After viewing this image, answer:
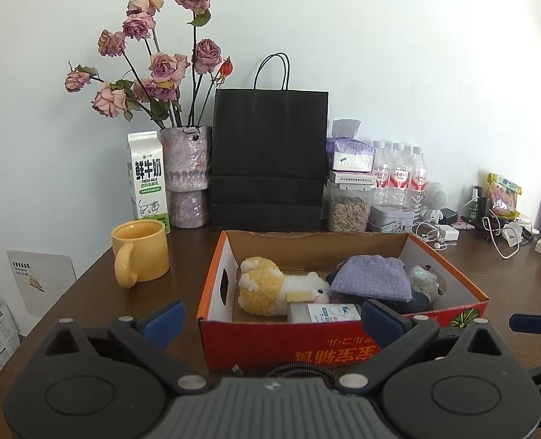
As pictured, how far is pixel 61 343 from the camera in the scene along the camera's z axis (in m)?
0.067

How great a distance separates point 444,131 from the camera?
0.688 metres

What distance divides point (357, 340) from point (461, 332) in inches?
7.12

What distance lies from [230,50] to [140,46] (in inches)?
10.20

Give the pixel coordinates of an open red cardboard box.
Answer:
[312, 343]

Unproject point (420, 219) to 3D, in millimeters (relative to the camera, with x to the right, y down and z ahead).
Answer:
(444, -6, 735)

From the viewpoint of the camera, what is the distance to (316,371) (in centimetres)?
23.2

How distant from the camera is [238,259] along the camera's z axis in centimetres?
45.3

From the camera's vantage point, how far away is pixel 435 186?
69.0cm

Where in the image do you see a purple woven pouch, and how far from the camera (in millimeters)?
[373, 279], 331 millimeters

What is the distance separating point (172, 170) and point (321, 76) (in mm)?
443

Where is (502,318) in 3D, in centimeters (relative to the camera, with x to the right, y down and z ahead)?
(37.2, 15.2, 30.5)

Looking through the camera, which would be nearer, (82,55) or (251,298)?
(251,298)

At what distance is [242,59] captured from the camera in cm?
62.8

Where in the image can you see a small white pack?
(325, 312)

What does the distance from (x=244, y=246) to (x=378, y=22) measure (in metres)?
0.712

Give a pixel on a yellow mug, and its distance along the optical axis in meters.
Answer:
(140, 251), 0.389 meters

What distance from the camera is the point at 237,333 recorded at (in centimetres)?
22.8

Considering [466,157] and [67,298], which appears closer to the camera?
[67,298]

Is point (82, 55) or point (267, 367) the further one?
point (82, 55)

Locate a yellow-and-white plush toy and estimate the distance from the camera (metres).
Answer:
[271, 292], 0.317 metres

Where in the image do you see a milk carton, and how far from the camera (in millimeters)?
(147, 179), 550 millimeters

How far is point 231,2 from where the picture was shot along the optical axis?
57.2 cm
